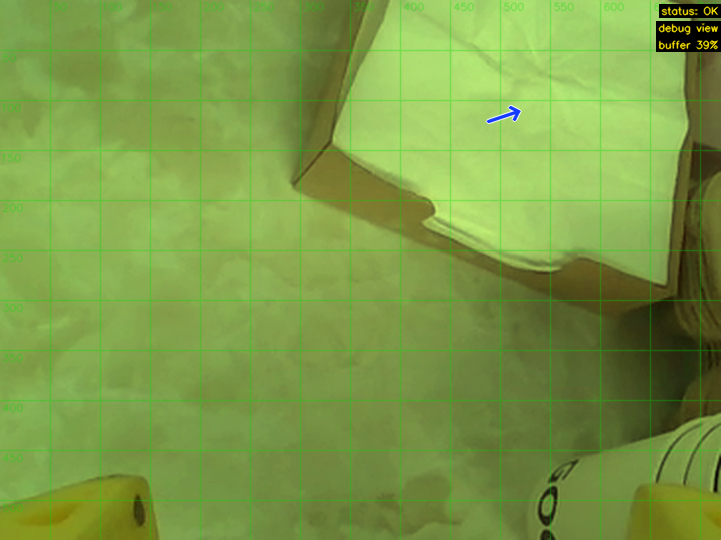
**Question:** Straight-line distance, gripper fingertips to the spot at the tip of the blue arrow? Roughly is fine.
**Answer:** 357 millimeters.

